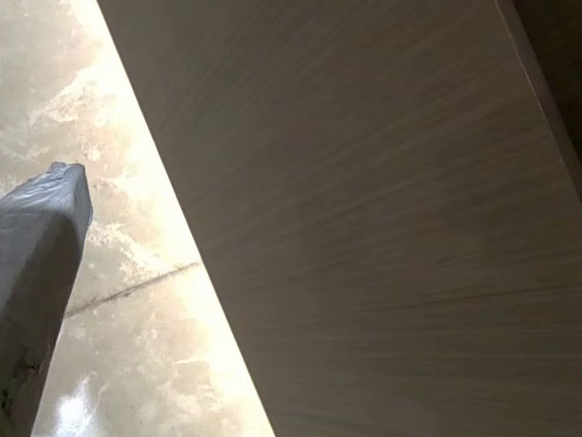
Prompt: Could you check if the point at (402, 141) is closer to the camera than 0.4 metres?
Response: yes

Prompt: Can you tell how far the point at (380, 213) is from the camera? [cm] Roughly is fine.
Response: The depth is 24 centimetres.

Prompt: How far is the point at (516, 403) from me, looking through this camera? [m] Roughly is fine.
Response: Looks like 0.21 metres.

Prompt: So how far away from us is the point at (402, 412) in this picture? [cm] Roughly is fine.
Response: Maybe 27 centimetres.

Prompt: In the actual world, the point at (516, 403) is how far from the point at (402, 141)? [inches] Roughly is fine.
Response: It comes to 4 inches.

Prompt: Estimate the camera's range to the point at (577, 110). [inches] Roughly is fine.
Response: It's 6 inches away.

